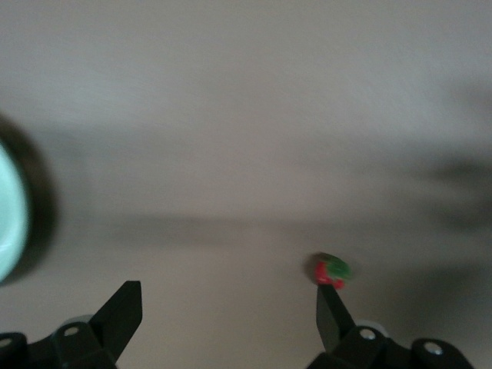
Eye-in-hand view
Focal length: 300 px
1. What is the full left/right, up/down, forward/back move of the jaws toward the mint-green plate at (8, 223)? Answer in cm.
left by 21.7 / up by 1.8 / forward by 11.8
